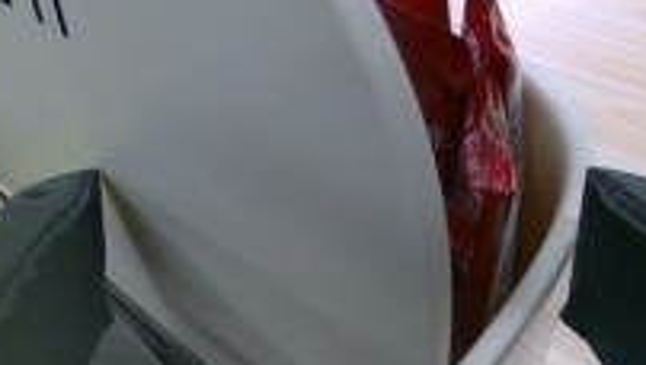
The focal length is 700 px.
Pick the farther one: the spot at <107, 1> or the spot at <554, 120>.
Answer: The spot at <554, 120>.
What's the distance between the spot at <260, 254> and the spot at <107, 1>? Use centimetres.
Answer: Around 3cm.
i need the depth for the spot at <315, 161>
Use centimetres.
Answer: Around 7cm.
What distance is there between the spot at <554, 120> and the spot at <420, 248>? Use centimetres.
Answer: Around 7cm.
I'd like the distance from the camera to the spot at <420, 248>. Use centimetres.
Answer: Around 6cm.
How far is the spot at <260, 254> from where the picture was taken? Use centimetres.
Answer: Around 8cm.
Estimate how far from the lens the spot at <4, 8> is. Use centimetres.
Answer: Around 8cm.
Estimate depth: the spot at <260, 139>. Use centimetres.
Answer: Around 7cm.
